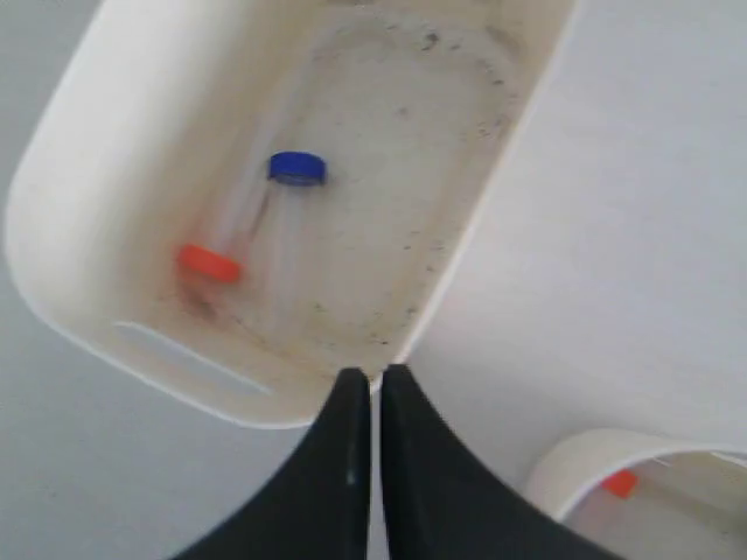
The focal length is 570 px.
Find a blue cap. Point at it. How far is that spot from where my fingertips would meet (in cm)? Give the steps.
Where the fingertips would meet: pixel (368, 407), depth: about 12.0 cm
Blue cap: pixel (292, 168), depth: about 33.6 cm
Forward = object depth - fingertip depth = 33.6 - 12.0 = 21.6 cm
Right of the fingertips: about -4.6 cm
Down from the fingertips: about -8.3 cm
Distance = sqrt(forward^2 + right^2 + down^2) = sqrt(21.6^2 + (-4.6)^2 + (-8.3)^2) = 23.6 cm
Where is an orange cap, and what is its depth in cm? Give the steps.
Location: (193, 257)
Edge pixels: (179, 250), (239, 276)
Size in pixels = sqrt((239 - 179)^2 + (276 - 250)^2) = 65 px
Real size: about 3.8 cm
Distance = focal length * real size / size in pixels = 570 * 3.8 / 65 = 33.3 cm
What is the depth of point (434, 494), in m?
0.074
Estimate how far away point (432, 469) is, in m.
0.080
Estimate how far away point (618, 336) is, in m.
0.310
